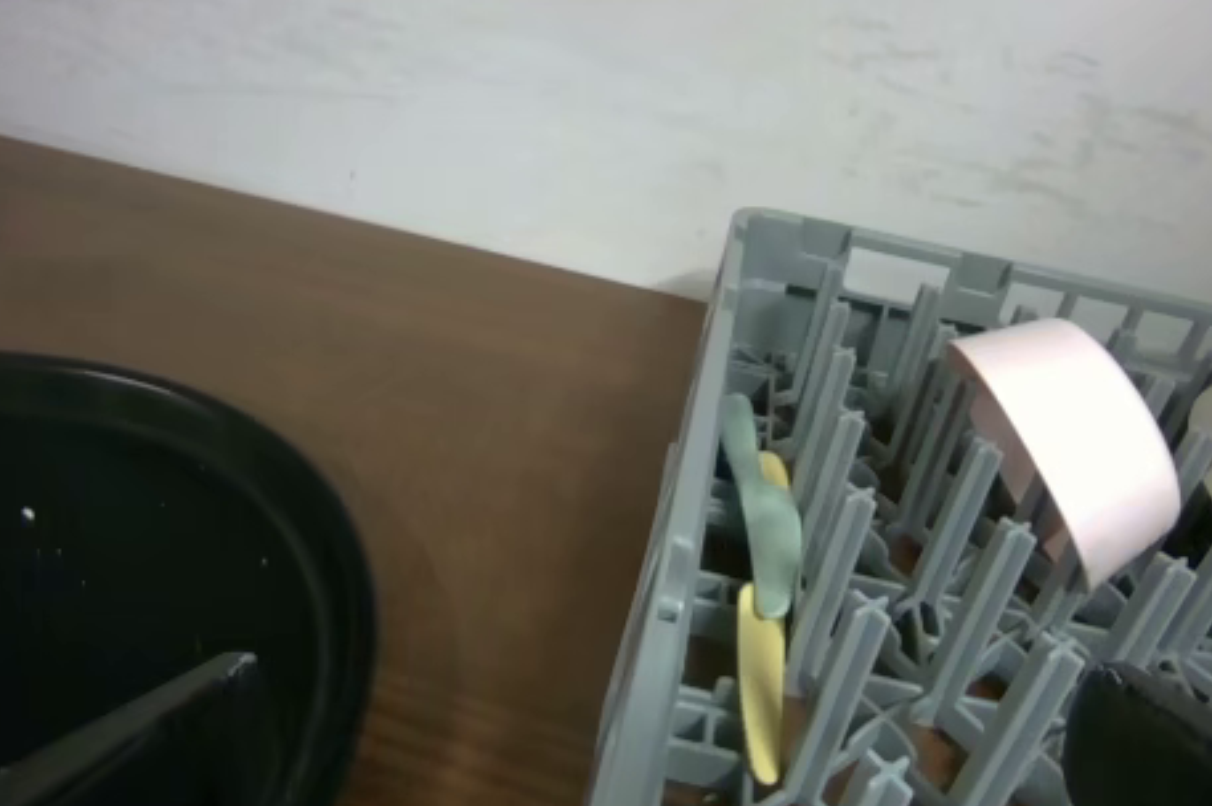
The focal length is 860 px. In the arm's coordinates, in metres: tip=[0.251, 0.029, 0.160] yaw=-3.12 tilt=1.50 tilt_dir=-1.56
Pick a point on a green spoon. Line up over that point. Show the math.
Green spoon: at (759, 510)
Where the gripper would land: below the image
Offset right in the image ≈ 0.058 m
Offset up in the image ≈ 0.222 m
Image right, in the arm's axes = (cos(yaw), sin(yaw)) = (cos(-3.12), sin(-3.12)) = (-1.000, -0.022)
Image up, in the arm's axes = (-sin(yaw), cos(yaw)) = (0.022, -1.000)
Move = offset right · image right + offset up · image up = 0.058 · (-1.000, -0.022) + 0.222 · (0.022, -1.000) = (-0.053, -0.223) m
Goal = tip + move = (0.251, 0.029) + (-0.053, -0.223) = (0.198, -0.194) m
Distance to move = √((-0.053)² + (-0.223)²) = 0.229 m
Lined up already (within 0.02 m)? 0.229 ≥ 0.02, so no
